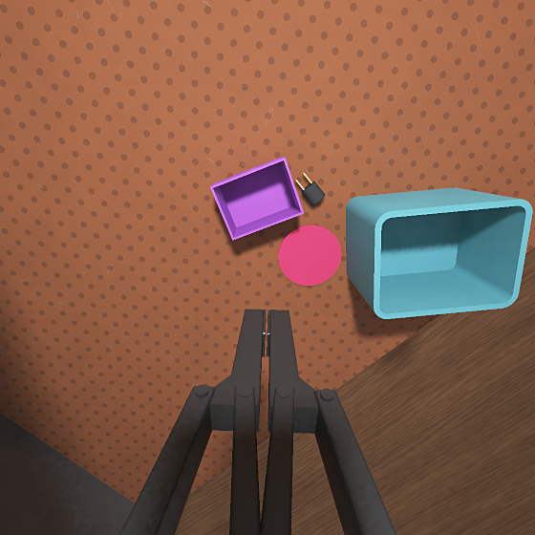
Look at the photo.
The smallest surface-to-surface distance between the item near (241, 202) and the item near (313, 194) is 0.7 centimeters.
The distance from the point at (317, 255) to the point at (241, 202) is 13.0 centimeters.
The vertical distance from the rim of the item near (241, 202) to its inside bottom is 5.8 centimeters.
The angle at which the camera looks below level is 71°.
